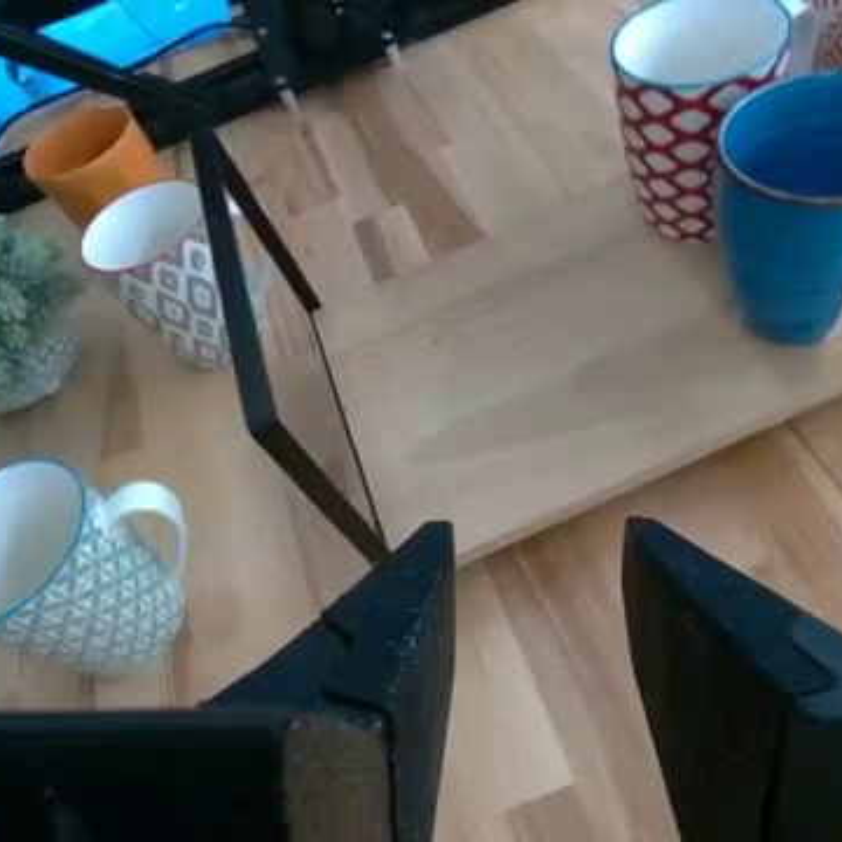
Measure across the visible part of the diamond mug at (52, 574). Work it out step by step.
Physical size ~ 8.5 cm
Edge pixels: (35, 655), (76, 470)
Apparent size = sqrt((76 - 35)**2 + (655 - 470)**2) = 189 px
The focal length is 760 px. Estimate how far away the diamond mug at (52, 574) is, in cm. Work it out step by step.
Depth = focal length * physical size / apparent size = 760 * 8.5 / 189 = 34.2 cm
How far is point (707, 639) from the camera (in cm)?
7.5
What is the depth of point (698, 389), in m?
0.376
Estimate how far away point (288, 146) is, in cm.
66.7
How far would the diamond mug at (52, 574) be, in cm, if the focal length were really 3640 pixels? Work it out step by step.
Depth = focal length * physical size / apparent size = 3640 * 8.5 / 189 = 163.7 cm
